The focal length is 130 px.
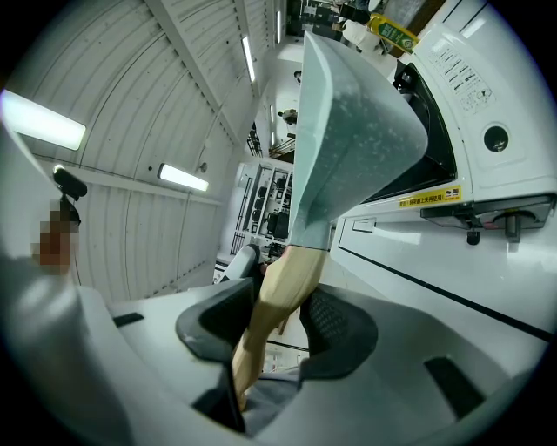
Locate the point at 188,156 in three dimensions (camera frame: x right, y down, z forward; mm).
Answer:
(-1696, -1202, 2037)

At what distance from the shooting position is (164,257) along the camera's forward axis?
1.979 metres

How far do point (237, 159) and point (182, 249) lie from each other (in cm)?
296.1

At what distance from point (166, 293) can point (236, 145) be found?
428.0cm

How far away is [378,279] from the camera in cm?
22.3

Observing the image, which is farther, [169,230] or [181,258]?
[181,258]

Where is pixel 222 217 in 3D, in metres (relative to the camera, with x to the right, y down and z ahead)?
(-1.775, -0.104, 3.928)

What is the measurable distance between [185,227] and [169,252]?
0.646 m

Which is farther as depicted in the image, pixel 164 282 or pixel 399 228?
pixel 164 282

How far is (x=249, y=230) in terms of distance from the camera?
11.919 ft

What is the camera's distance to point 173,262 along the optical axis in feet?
7.464

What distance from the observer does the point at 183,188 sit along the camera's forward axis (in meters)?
2.068

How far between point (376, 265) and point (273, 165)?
3760mm

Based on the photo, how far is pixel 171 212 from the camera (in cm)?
198.6

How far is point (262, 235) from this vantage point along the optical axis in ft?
11.266

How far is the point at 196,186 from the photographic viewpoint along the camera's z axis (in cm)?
204.8

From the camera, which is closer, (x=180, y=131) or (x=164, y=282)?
(x=180, y=131)

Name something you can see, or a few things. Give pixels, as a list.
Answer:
- handle (279, 296)
- pan (348, 114)
- stove (487, 131)
